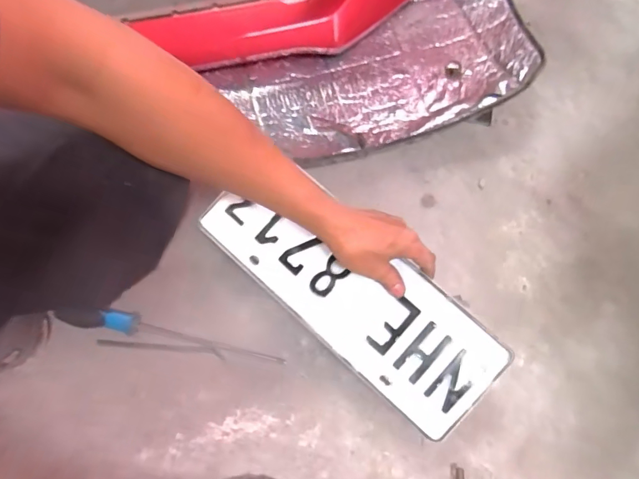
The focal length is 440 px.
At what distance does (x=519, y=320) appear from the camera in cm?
58.8

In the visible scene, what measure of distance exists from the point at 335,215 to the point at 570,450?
1.392ft

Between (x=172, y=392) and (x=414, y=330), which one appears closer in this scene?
(x=414, y=330)

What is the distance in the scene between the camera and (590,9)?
74.4cm

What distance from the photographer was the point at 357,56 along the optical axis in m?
0.706

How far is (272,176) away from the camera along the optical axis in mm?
376

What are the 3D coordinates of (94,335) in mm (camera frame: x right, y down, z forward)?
(-290, 124, 563)

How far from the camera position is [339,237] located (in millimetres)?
428

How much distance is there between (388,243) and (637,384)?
0.397 m

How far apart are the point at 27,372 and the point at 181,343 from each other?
0.196 m

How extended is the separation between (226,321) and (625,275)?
0.556 m

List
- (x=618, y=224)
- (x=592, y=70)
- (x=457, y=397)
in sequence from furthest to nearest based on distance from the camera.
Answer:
(x=592, y=70), (x=618, y=224), (x=457, y=397)

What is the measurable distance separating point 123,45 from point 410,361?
1.353 ft

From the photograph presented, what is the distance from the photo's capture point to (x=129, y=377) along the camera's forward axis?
56.2 cm

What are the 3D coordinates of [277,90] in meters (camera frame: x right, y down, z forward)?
(-0.066, -0.235, 0.684)

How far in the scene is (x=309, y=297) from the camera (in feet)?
1.715

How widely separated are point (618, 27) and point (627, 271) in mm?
425

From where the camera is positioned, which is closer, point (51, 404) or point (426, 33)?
point (51, 404)

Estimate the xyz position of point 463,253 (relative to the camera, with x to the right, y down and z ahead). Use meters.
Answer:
(0.207, 0.020, 0.624)

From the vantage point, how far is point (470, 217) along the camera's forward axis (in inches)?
24.91

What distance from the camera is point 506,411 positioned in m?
0.552

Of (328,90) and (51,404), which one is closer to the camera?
(51,404)

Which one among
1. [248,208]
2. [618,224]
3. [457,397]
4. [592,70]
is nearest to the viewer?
[457,397]
